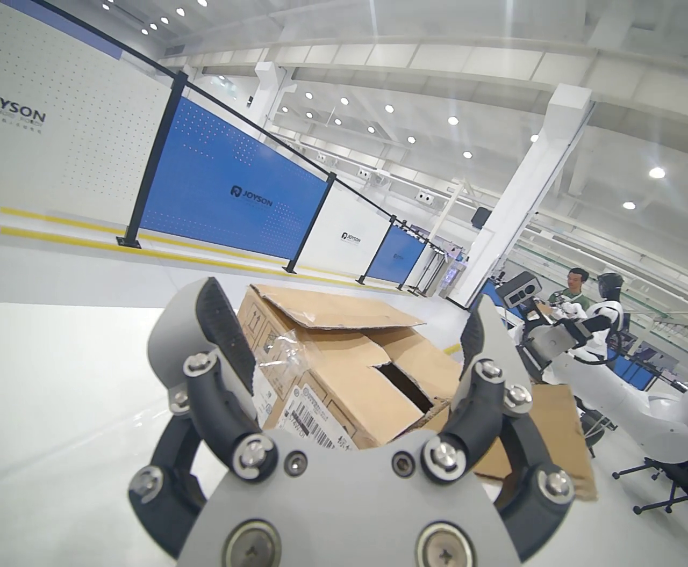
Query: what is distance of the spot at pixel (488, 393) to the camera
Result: 7 cm
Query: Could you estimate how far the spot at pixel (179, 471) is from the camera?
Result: 7 cm
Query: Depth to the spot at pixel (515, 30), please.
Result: 386 cm
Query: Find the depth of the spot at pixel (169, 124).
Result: 156 cm
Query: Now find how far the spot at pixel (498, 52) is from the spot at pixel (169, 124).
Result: 567 cm
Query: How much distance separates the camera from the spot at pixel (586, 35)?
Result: 337 cm
